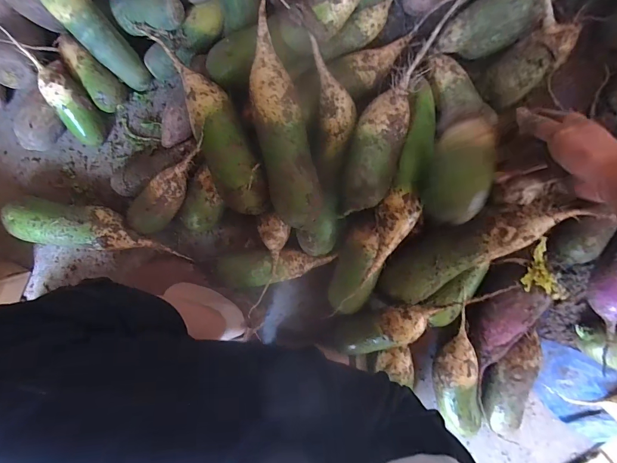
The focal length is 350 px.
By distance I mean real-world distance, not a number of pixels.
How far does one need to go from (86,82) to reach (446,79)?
0.552 metres

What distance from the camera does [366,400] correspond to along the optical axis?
12.89 inches

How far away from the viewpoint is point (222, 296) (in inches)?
21.87

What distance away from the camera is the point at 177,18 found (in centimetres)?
48.4

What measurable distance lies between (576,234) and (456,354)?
25.4 cm

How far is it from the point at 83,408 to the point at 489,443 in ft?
2.247

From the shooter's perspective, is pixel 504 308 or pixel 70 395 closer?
pixel 70 395

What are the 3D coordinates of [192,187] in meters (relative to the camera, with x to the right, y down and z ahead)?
(-0.182, -0.069, 0.523)

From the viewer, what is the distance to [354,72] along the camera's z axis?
517 mm

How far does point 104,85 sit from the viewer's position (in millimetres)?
520

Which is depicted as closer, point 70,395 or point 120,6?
point 70,395

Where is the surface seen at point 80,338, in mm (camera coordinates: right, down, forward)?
(-174, 81, 245)

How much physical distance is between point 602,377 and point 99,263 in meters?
0.897

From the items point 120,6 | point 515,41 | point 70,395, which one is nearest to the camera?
point 70,395

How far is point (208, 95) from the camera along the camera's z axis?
46.7 centimetres

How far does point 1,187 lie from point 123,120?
271 millimetres

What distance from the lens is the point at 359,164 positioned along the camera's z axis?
0.449 meters

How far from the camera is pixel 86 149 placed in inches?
22.74

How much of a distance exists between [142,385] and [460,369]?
468mm

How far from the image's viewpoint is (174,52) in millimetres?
516

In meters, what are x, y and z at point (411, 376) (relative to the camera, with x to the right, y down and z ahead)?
(0.158, 0.229, 0.568)

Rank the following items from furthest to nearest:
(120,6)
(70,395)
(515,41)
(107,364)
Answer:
(515,41) > (120,6) > (107,364) > (70,395)
